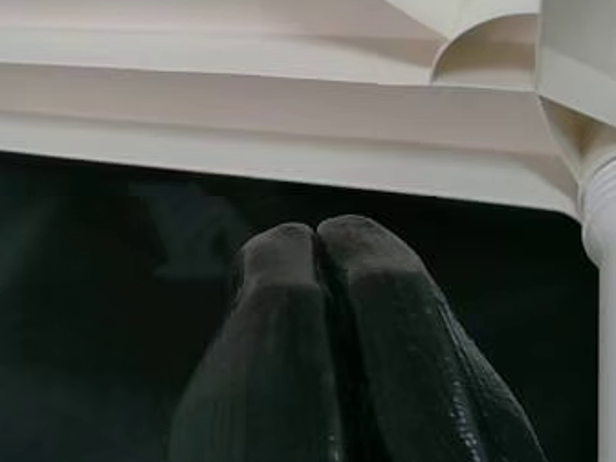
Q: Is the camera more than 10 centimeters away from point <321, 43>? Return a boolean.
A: true
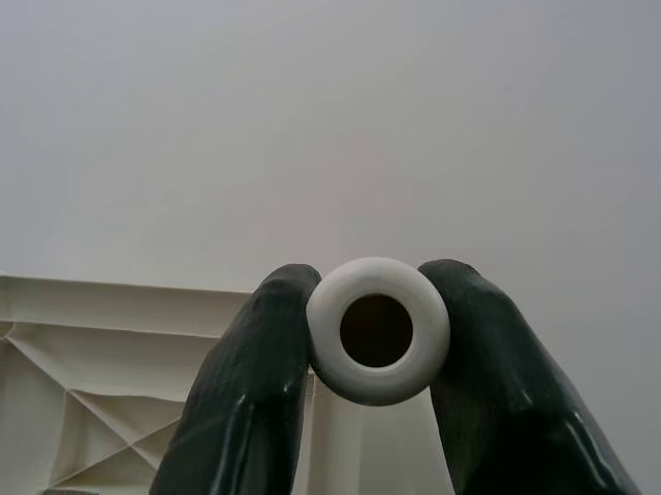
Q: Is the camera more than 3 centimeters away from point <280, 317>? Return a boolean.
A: true
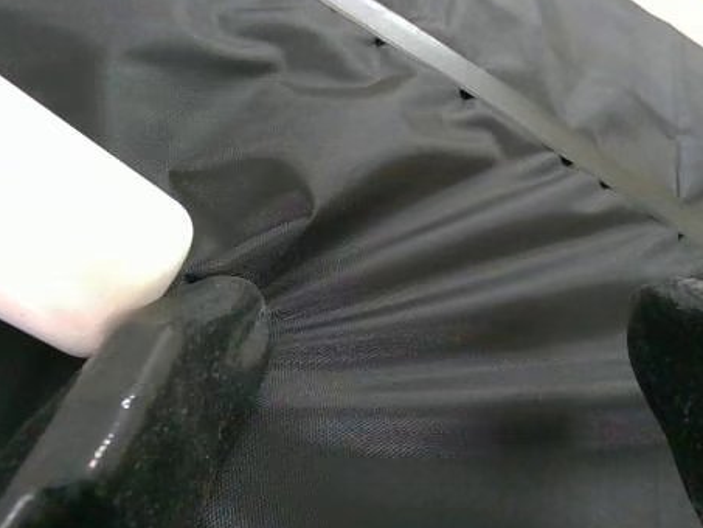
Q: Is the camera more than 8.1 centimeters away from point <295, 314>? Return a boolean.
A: true
